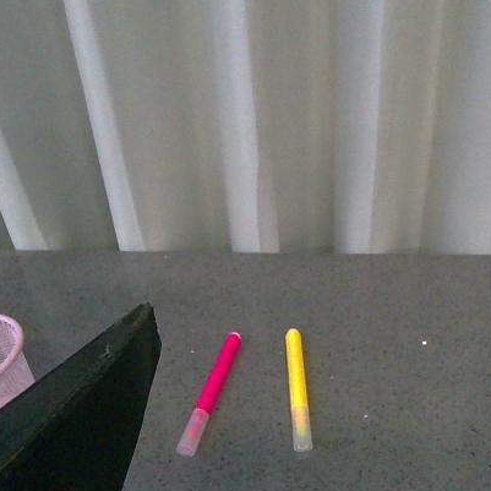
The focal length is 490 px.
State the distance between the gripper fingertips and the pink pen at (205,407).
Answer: 0.367 m
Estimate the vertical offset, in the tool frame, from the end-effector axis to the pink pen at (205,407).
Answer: 0.288 m down
